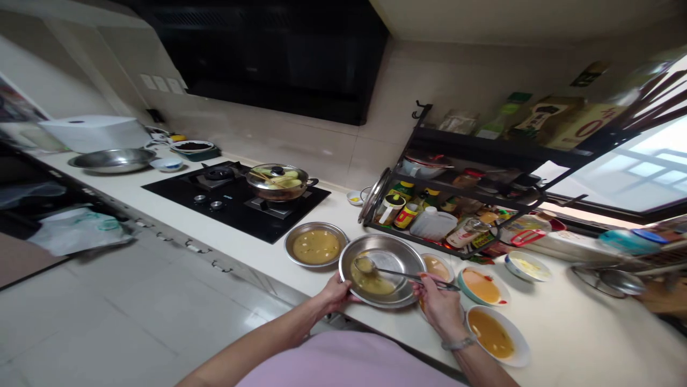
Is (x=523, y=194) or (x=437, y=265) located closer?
(x=523, y=194)

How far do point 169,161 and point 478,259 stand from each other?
165.8cm

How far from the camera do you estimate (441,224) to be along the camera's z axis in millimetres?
610

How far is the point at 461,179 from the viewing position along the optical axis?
1.675ft

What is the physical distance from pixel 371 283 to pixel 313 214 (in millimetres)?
420

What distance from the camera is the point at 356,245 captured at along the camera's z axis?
1.774 ft

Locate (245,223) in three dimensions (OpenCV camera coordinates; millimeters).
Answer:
(-380, 155, 653)

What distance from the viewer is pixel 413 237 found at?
0.702 metres

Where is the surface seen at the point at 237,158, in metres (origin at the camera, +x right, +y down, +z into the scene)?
(-0.672, -0.302, 1.057)

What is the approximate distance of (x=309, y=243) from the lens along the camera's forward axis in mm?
589

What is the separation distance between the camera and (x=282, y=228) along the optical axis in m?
0.655

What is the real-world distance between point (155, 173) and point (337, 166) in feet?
3.292

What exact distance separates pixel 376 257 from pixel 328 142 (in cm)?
92.5

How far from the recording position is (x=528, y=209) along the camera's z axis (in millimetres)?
467

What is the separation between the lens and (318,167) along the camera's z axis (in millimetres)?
1087

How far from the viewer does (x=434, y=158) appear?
0.510m

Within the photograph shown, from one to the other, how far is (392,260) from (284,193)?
0.513 meters

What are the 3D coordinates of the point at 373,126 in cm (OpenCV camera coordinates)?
(12.4, -34.8, 64.2)

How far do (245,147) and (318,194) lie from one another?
807 mm
